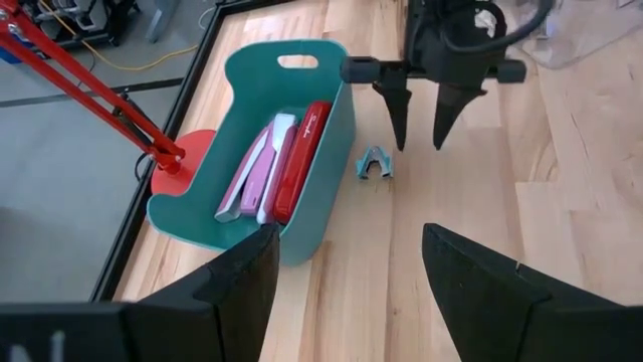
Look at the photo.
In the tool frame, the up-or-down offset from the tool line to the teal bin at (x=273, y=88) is 0.023 metres up.
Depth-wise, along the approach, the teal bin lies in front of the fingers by 0.405 metres.
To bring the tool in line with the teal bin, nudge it left.
